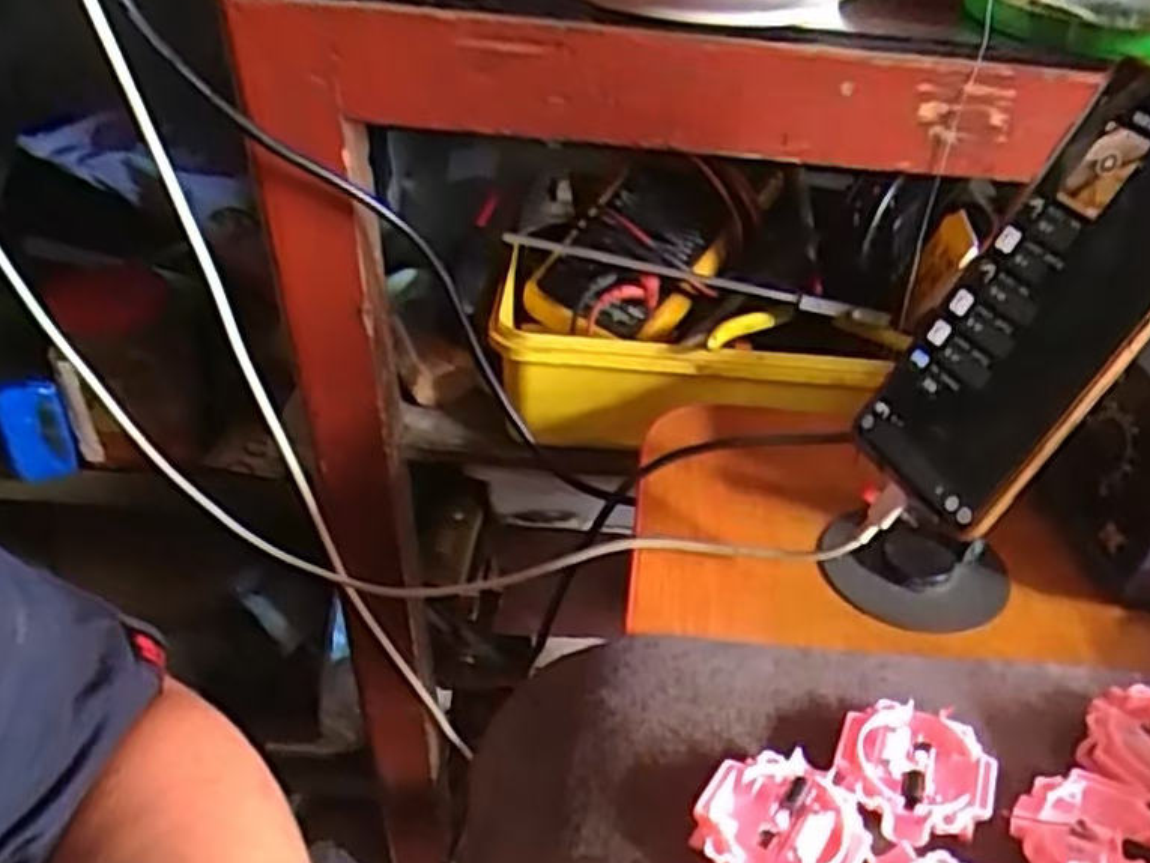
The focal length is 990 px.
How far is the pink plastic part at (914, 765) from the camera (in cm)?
34.1
